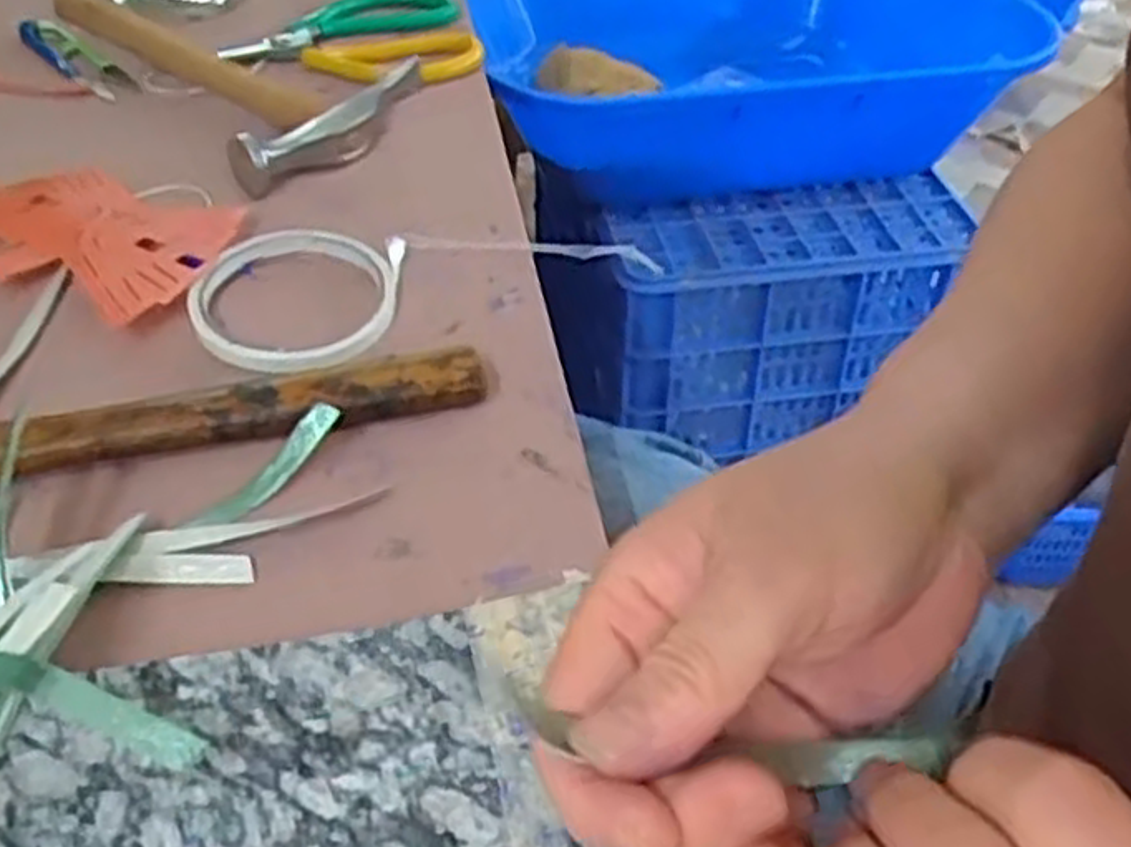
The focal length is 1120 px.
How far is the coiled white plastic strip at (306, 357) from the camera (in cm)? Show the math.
Edge pixels: (185, 301), (399, 301)
Actual size ≈ 9.3 cm
Size in pixels = 399 − 185 = 214 px
Depth = focal length × actual size / size in pixels = 1120 × 9.3 / 214 = 48.7 cm
